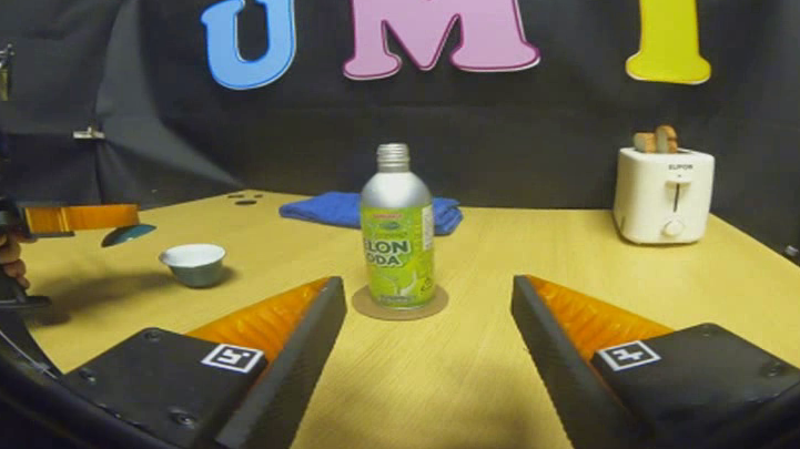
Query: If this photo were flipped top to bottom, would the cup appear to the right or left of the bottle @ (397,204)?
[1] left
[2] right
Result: [1]
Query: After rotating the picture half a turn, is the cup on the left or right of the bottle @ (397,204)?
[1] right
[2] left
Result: [1]
